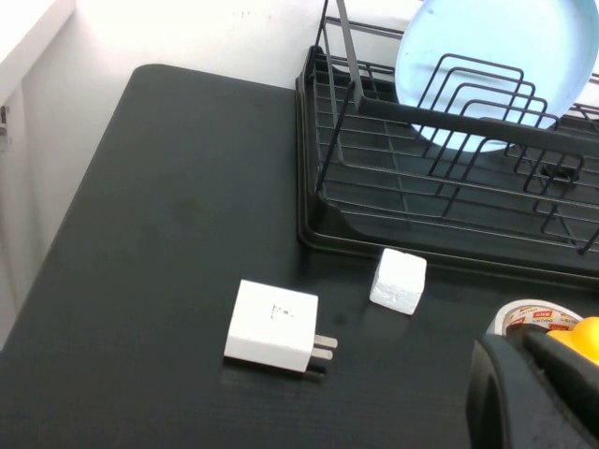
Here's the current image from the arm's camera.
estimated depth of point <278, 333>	353 mm
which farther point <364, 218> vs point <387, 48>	point <387, 48>
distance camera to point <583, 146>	404 mm
